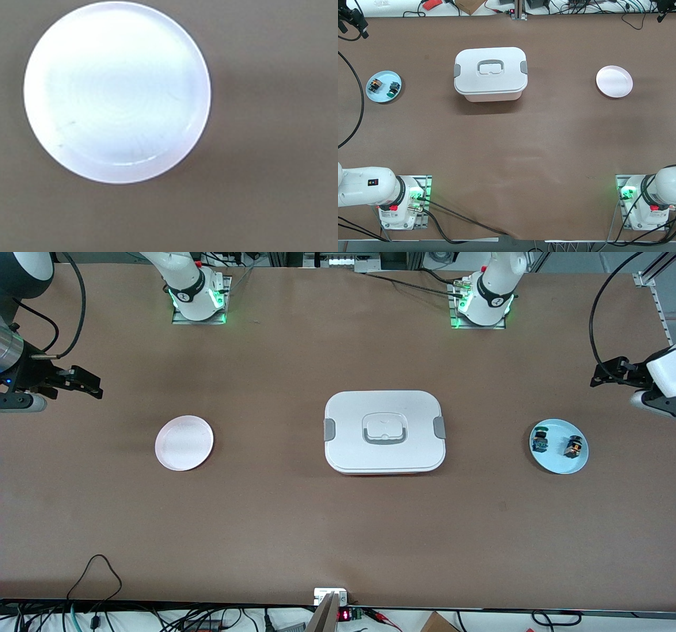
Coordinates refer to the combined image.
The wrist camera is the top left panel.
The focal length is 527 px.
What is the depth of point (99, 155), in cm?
54.5
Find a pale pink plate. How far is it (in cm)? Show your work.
Position in the image: (117, 91)
Endpoints: (23, 92), (211, 92)
Apparent size = 211 - 23 = 188 px
True size ~ 18.7 cm
Depth = focal length * true size / apparent size = 527 * 18.7 / 188 = 52.4 cm
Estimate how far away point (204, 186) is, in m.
0.557
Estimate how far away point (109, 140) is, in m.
0.544
